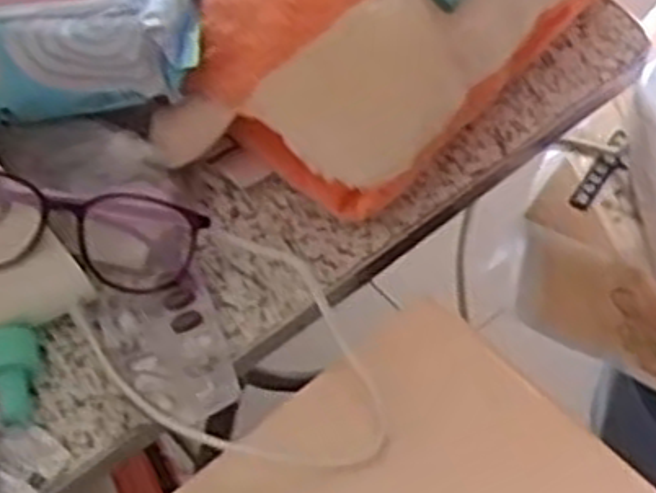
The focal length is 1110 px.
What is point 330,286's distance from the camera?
581mm

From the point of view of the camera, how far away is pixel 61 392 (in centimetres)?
56.0

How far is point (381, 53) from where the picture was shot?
58.3cm

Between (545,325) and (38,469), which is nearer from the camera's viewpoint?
(38,469)

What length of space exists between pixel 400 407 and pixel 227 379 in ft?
0.282

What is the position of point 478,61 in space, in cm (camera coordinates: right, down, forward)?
(8.6, -10.5, 62.4)

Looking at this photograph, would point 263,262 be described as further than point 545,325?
No

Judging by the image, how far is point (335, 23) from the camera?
55.7cm

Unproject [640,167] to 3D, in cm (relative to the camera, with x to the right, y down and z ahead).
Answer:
(19.6, -5.0, 68.2)

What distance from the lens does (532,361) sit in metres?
1.130

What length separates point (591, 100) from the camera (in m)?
0.646

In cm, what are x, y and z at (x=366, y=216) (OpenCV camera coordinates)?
(2.1, -1.6, 59.3)

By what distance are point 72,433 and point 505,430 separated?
0.207 meters

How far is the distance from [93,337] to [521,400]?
21.6 cm

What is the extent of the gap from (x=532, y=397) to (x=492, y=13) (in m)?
0.215

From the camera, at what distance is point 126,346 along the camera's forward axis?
57.1 centimetres

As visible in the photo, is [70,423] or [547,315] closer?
[70,423]

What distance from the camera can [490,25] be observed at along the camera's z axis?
2.011ft

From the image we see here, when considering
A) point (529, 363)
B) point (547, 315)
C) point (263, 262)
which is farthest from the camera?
point (529, 363)

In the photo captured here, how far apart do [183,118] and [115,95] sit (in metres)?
0.037

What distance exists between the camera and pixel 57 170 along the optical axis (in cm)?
59.7

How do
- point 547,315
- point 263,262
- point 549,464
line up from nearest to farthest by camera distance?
point 549,464, point 263,262, point 547,315

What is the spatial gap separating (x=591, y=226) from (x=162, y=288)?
11.07 inches
